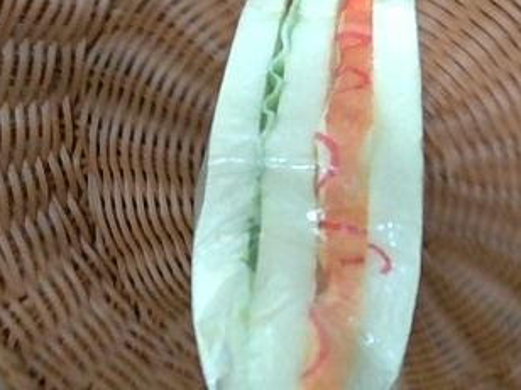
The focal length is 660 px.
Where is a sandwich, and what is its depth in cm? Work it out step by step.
Position in the image: (310, 276)
Opposite edges: (191, 271), (418, 276)
Span in pixels = sqrt((418 - 191)^2 + (276 - 271)^2) = 227 px
Actual span: about 4.8 cm
Distance from the camera = focal length * actual span / span in pixels = 660 * 4.8 / 227 = 14.0 cm
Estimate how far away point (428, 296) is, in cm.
26.5
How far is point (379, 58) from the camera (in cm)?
16.4
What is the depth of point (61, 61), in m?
0.248
